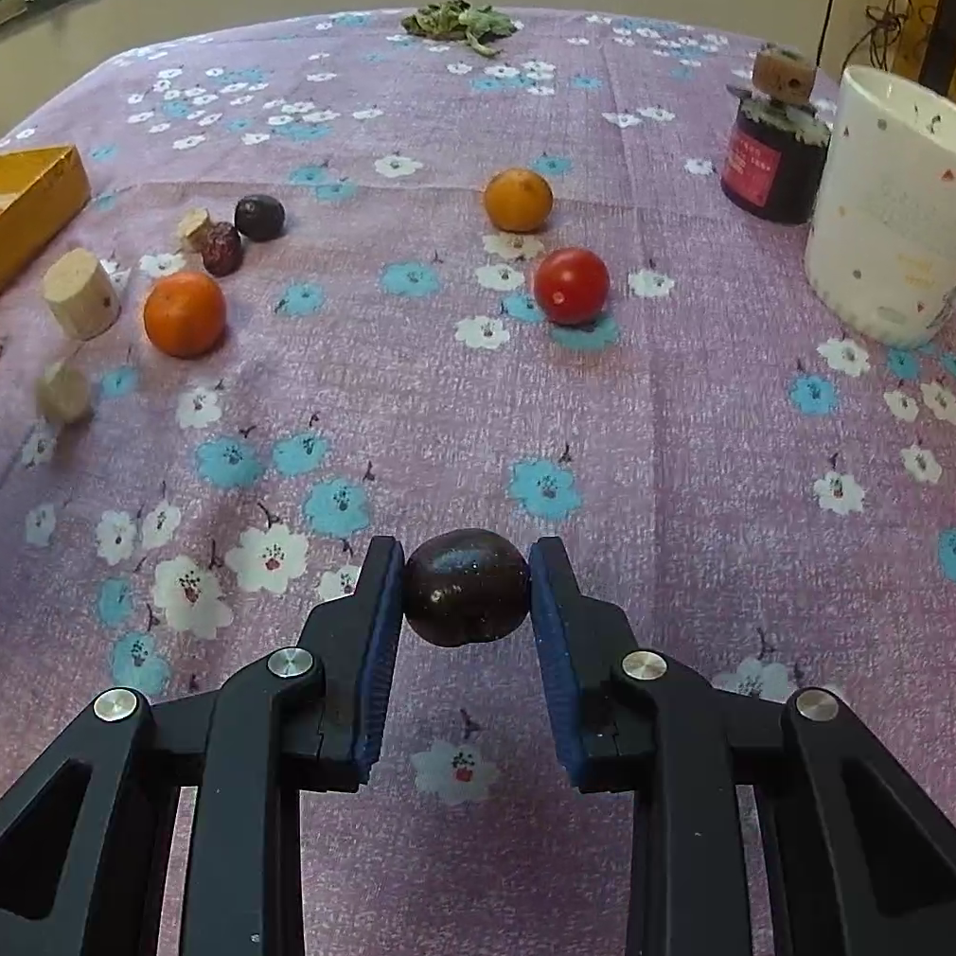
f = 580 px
<question>In the robot's view, is the red tomato at [571, 282] narrower than 0.55 in?</question>
<answer>No</answer>
<question>With the purple flowered cloth at [797, 500] as the goal, is the required motion of the red tomato at [571, 282] to the left or to the right in the image?</question>
<answer>right</answer>
<question>camera-relative depth of the purple flowered cloth at [797, 500] versus the dark round fruit at [466, 585]: farther or closer?</question>
<answer>farther</answer>
<question>Which horizontal direction does the dark round fruit at [466, 585] take toward the purple flowered cloth at [797, 500] in this image, right or left?</question>
<answer>right</answer>
